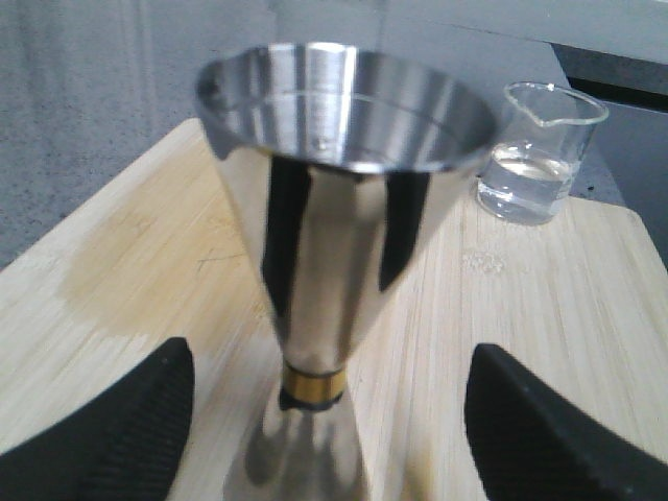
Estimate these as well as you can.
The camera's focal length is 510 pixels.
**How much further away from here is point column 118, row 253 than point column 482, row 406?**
11.1 centimeters

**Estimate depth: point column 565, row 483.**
7.7 centimeters

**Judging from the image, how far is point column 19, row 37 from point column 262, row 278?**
49.9 centimeters

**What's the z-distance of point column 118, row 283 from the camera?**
20.4 centimeters

